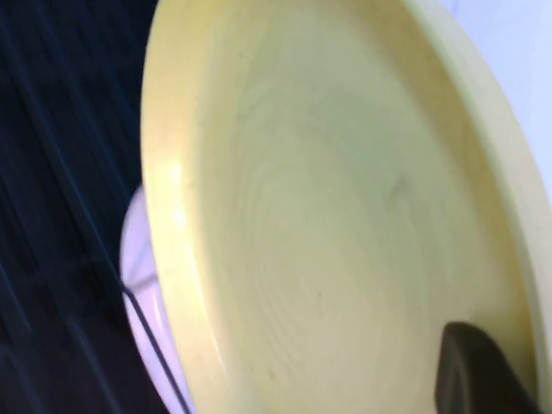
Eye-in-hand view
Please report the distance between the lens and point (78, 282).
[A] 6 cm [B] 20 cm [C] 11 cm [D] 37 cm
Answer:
D
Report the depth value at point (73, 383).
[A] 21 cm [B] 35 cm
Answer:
B
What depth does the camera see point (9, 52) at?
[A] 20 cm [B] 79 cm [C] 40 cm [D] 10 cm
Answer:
C
